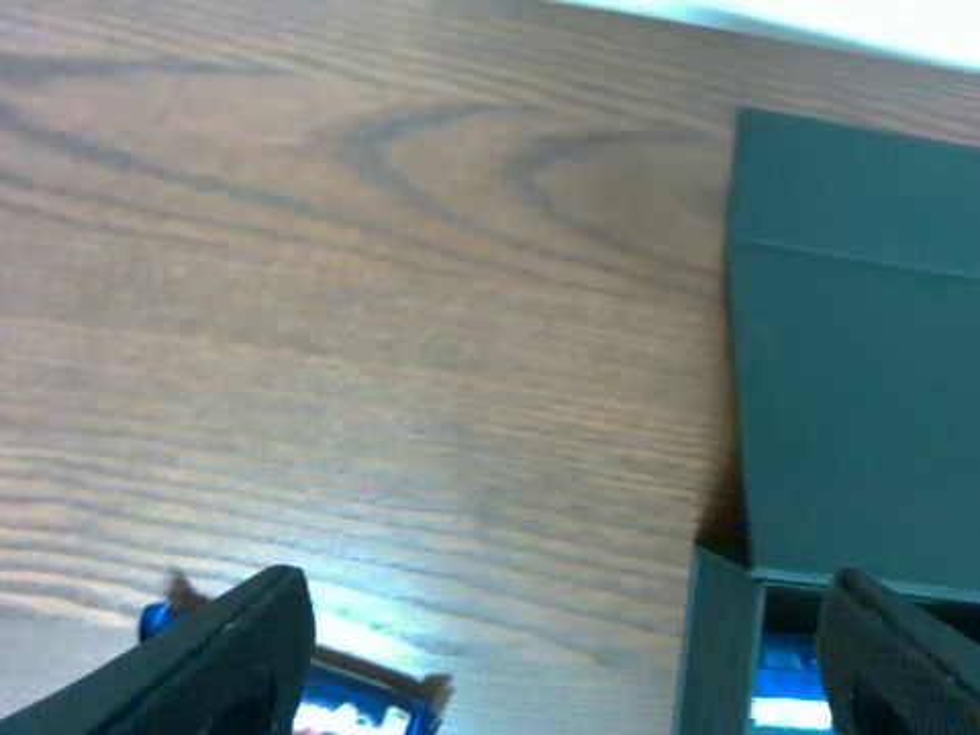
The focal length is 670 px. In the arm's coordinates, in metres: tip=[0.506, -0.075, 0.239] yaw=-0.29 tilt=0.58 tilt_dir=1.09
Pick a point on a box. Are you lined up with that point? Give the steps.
Box: pixel (938, 476)
Where the gripper would land: (497, 487)
Error right in the image ≈ 0.196 m
Error up in the image ≈ 0.008 m
Image right, in the arm's axes = (cos(yaw), sin(yaw)) = (cos(-0.29), sin(-0.29)) = (0.958, -0.286)
Image up, in the arm's axes = (-sin(yaw), cos(yaw)) = (0.286, 0.958)
Move = error right * image right + error up * image up = 0.196 * (0.958, -0.286) + 0.008 * (0.286, 0.958) = (0.190, -0.048) m
New position = tip + move = (0.506, -0.075) + (0.190, -0.048) = (0.696, -0.123) m
Distance to move = sqrt(0.190^2 + (-0.048)^2) = 0.196 m
Lined up (within 0.02 m)? 0.196 >= 0.02, so no
